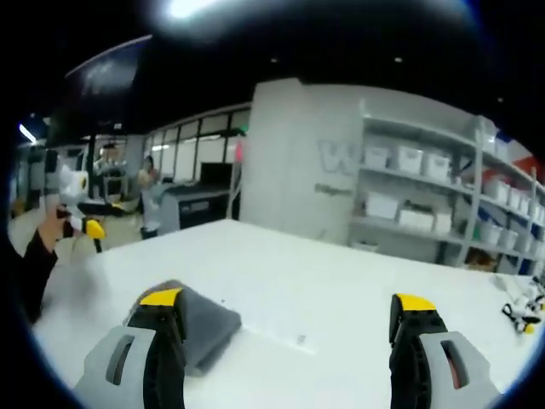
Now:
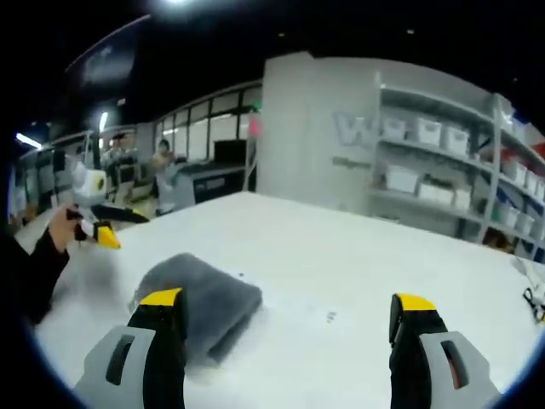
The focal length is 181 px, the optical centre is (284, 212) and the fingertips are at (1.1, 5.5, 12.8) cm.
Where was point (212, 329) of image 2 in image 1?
[200, 343]
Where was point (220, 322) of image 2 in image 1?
[207, 338]
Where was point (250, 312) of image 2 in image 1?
[231, 333]
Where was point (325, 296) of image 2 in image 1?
[302, 322]
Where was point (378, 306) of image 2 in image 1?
[355, 331]
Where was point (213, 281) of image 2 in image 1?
[199, 304]
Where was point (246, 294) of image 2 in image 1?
[228, 317]
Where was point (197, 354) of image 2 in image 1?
[188, 365]
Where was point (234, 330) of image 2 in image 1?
[218, 347]
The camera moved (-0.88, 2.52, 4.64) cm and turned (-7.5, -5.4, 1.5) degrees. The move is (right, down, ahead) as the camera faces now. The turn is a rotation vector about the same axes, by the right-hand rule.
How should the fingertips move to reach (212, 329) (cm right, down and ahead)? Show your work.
Match in image 1: (200, 343)
Lens distortion: too large to triangulate
Depth by eye ~ 18.5 cm
Right of the camera ~ -9.3 cm
Down from the camera ~ 15.0 cm
Offset = (right, down, depth) - fingertips = (-9.3, 15.0, 18.5) - (1.1, 5.5, 12.8) = (-10.4, 9.5, 5.7) cm
Between the fingers? no
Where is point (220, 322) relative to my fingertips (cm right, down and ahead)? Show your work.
Match in image 1: (207, 338)
Lens distortion: too large to triangulate
Depth by eye ~ 19.6 cm
Right of the camera ~ -8.4 cm
Down from the camera ~ 14.4 cm
Offset = (right, down, depth) - fingertips = (-8.4, 14.4, 19.6) - (1.1, 5.5, 12.8) = (-9.5, 8.9, 6.8) cm
Between the fingers? no
